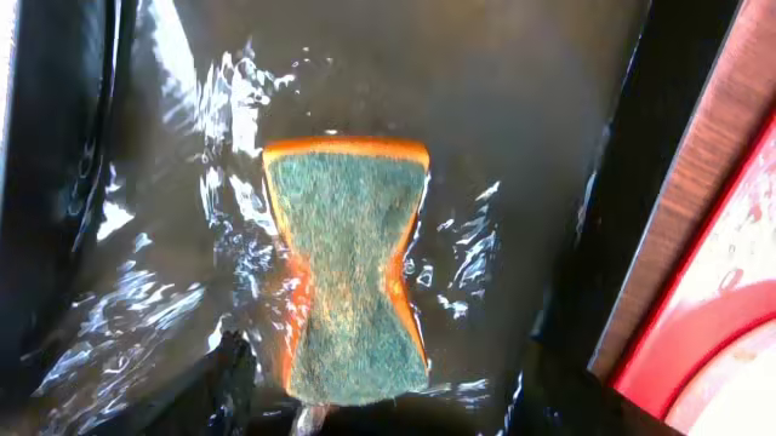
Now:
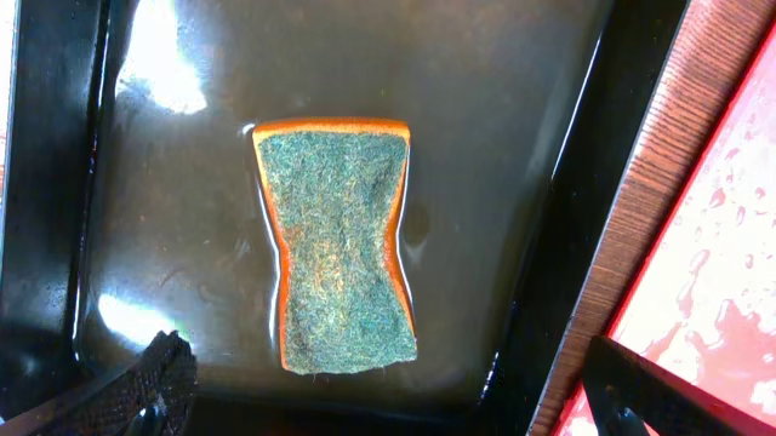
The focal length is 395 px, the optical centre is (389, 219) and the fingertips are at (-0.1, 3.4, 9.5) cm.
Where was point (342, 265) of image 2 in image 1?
[351, 294]
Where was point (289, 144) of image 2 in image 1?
[301, 166]
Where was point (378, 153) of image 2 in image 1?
[395, 179]
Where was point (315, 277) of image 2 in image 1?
[323, 306]
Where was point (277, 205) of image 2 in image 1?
[287, 228]
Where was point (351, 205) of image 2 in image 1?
[363, 231]
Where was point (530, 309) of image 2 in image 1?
[554, 337]
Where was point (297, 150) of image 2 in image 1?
[309, 173]
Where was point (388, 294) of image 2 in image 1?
[391, 319]
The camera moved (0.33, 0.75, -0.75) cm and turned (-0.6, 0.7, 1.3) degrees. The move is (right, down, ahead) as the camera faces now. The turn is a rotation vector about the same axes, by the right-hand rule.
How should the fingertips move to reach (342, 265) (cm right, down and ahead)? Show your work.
In image 1: (351, 294)
Lens distortion: small
Without the rotation = (351, 294) rotated by (0.6, -0.7, -1.3) degrees = (348, 291)
Shift in y = 291 - 265 = 26 px
Pixels from centre = 291 - 219 = 72 px
Depth = (focal length × move down - pixels from centre × move ahead) / shift = (395 × 0.75 - 72 × (-0.75)) / 26 = (296.25 - (-54)) / 26 = 350.25 / 26 = 13.5 cm
Right of the camera = (x - centre x) × depth / focal length = (342 - 389) × 13.5 / 395 = -1.6 cm
Down from the camera = (y - centre y) × depth / focal length = (265 - 219) × 13.5 / 395 = 1.6 cm
From the fingertips = (right, down, depth) - fingertips = (-1.6, 1.6, 13.5) - (-0.1, 3.4, 9.5) = (-1.5, -1.8, 4.0) cm
Between the fingers? no
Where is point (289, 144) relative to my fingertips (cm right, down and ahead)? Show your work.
In image 1: (301, 166)
Lens distortion: small
Without the rotation = (301, 166) rotated by (0.6, -0.7, -1.3) degrees = (295, 164)
Shift in y = 164 - 144 = 20 px
Pixels from centre = 164 - 219 = -55 px
Depth = (focal length × move down - pixels from centre × move ahead) / shift = (395 × 0.75 - (-55) × (-0.75)) / 20 = (296.25 - 41.25) / 20 = 255 / 20 = 12.8 cm
Right of the camera = (x - centre x) × depth / focal length = (289 - 389) × 12.8 / 395 = -3.2 cm
Down from the camera = (y - centre y) × depth / focal length = (144 - 219) × 12.8 / 395 = -2.4 cm
From the fingertips = (right, down, depth) - fingertips = (-3.2, -2.4, 12.8) - (-0.1, 3.4, 9.5) = (-3.1, -5.8, 3.3) cm
Between the fingers? no
